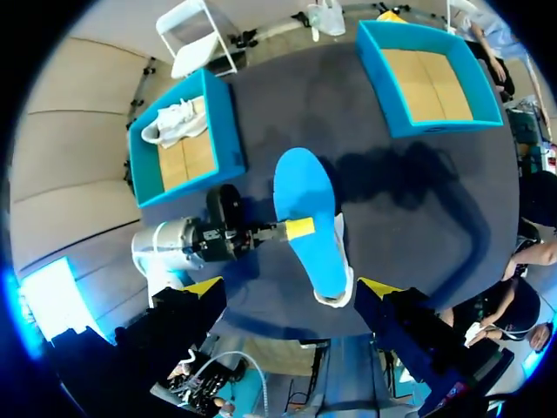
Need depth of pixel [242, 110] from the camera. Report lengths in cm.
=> 46.0 centimetres
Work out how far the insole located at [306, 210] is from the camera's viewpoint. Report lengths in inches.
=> 10.2 inches
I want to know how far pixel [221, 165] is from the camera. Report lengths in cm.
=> 37.4 centimetres
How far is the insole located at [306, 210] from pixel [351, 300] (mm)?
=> 419 millimetres
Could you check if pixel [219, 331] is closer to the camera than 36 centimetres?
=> nope
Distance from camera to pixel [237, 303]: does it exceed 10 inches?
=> yep
